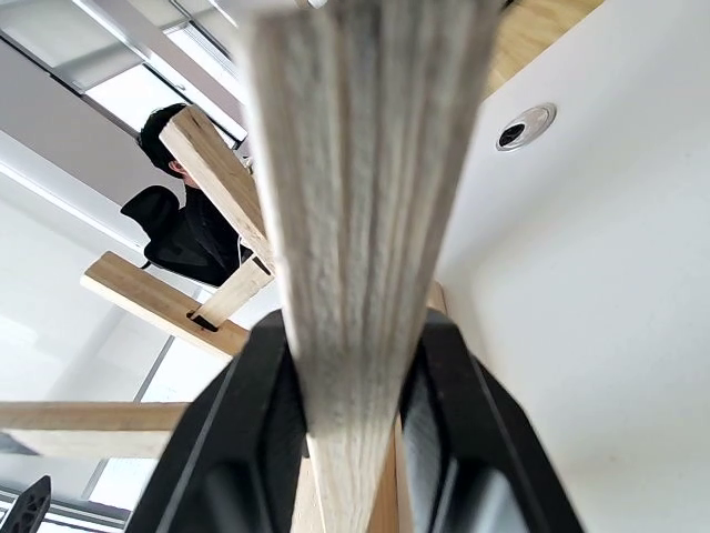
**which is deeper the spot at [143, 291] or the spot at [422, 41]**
spot at [143, 291]

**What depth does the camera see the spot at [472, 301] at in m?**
0.257

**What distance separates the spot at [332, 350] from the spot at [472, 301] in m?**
0.213

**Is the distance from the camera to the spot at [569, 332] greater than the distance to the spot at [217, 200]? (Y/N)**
N

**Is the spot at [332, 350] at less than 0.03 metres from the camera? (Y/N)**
N

